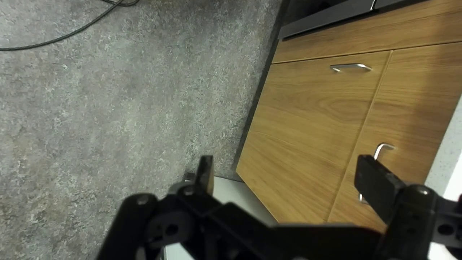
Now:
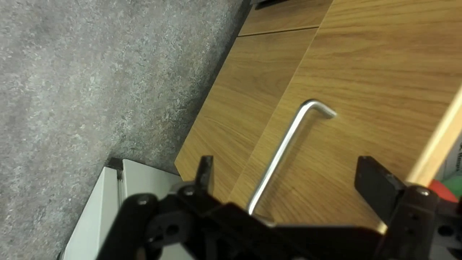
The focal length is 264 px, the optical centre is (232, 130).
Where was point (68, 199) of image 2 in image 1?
hidden
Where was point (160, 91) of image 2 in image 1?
[216, 116]
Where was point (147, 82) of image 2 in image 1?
[206, 111]
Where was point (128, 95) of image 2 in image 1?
[193, 123]
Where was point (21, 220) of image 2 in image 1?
hidden
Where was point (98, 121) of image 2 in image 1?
[174, 146]
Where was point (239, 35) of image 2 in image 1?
[273, 63]
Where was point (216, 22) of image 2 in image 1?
[252, 54]
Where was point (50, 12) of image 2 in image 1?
[135, 73]
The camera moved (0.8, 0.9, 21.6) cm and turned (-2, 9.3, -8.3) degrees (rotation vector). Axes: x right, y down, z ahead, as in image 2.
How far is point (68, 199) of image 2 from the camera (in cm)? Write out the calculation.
In image 1: hidden, so can't triangulate
Depth by eye ≈ 92.8 cm
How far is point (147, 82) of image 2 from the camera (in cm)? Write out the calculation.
In image 1: (206, 111)
Lens distortion: small
Corrected for the turn = (206, 111) rotated by (2, -9.3, 8.3) degrees = (165, 94)
Shift in x = 165 − 147 = 18 px
Pixels from centre = 165 − 232 = -67 px
Depth = (focal length × move right − pixels from centre × move ahead) ÷ shift = (264 × 0.8 − (-67) × 21.6) ÷ 18 = (211.2 − (-1447.2)) ÷ 18 = 1658.4 ÷ 18 = 92.1 cm
